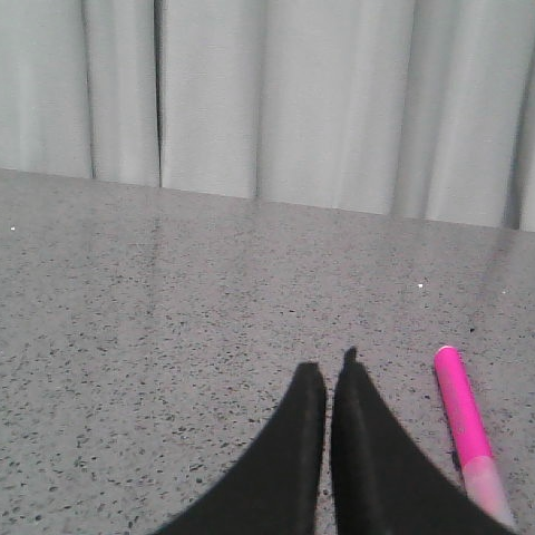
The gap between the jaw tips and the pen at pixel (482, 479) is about 145 millimetres.
